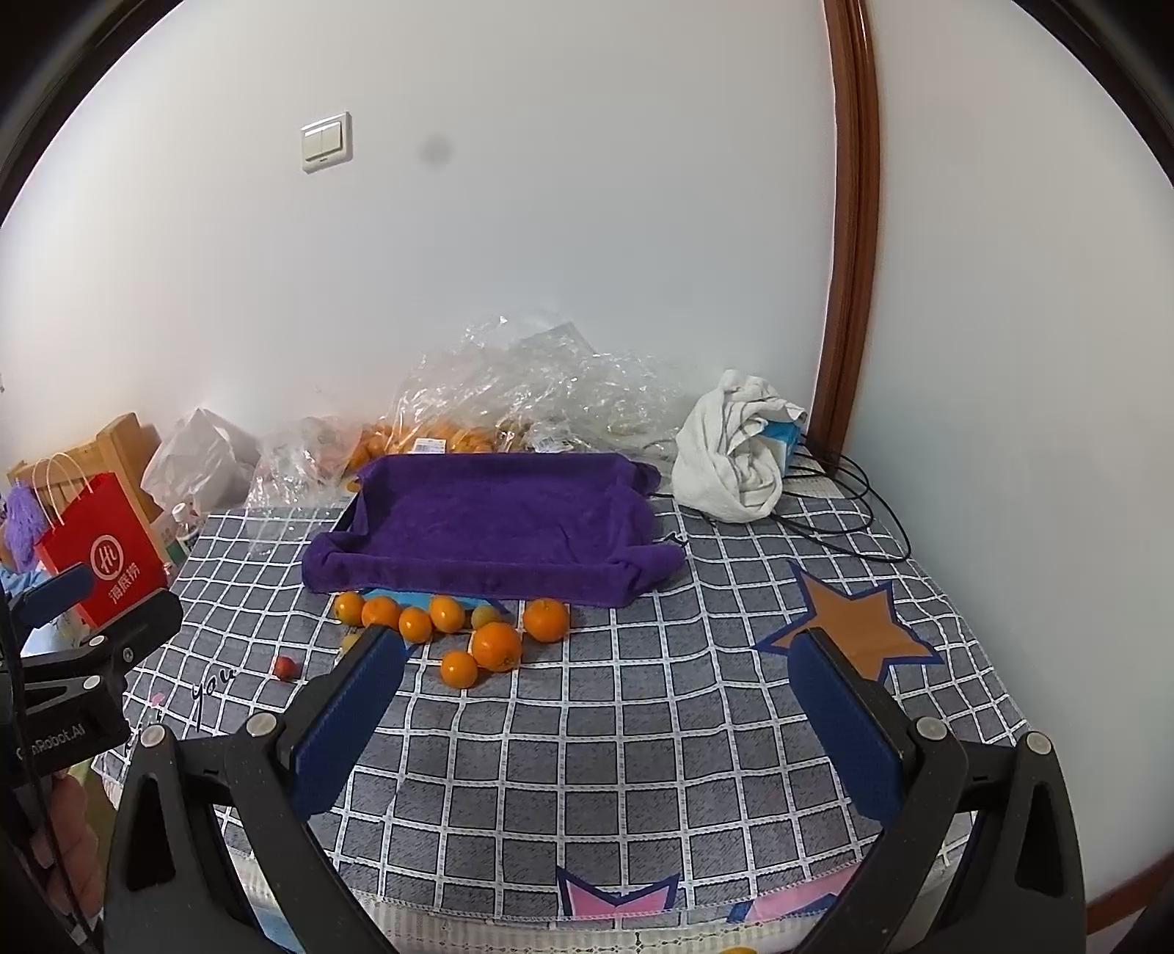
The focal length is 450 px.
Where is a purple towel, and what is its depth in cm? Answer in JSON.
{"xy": [462, 525], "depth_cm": 50.9}
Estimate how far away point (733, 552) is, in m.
0.47
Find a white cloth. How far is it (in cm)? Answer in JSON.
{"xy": [727, 472], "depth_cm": 48.8}
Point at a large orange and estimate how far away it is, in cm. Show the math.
Pixel: (495, 647)
Opposite edges: (470, 646), (522, 646)
Size in pixels = 522 - 470 = 52 px
Actual size ~ 4.2 cm
Depth = focal length * actual size / size in pixels = 450 * 4.2 / 52 = 36.3 cm
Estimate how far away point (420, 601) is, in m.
0.42
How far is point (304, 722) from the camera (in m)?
0.07
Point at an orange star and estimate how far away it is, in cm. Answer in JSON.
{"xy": [862, 624], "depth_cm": 37.5}
